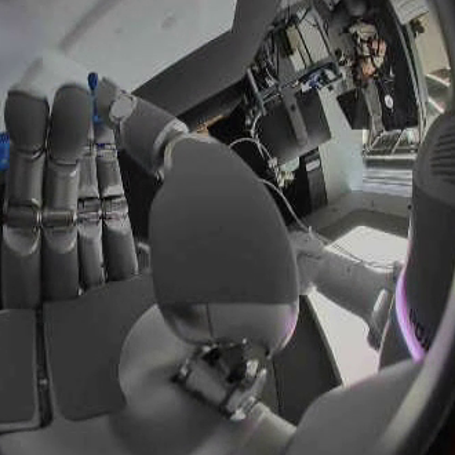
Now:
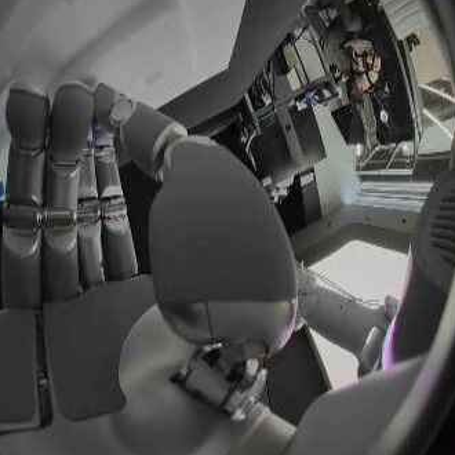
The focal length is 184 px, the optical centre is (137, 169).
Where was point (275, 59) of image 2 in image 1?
[278, 41]
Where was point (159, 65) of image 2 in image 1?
[174, 12]
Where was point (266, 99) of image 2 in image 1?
[270, 81]
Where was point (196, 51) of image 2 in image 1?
[204, 5]
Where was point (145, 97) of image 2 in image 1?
[159, 46]
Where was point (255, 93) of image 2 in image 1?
[259, 72]
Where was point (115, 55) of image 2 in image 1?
out of view
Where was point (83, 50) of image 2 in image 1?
out of view
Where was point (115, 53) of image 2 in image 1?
out of view
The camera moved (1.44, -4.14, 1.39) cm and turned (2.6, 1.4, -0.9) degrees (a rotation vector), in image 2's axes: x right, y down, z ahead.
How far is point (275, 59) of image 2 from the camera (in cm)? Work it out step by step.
Same point in image 1: (278, 41)
Lens distortion: too large to triangulate
Depth by eye ~ 98.0 cm
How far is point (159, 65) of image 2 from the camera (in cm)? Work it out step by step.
Same point in image 1: (174, 12)
Lens distortion: too large to triangulate
Depth by eye ~ 13.2 cm
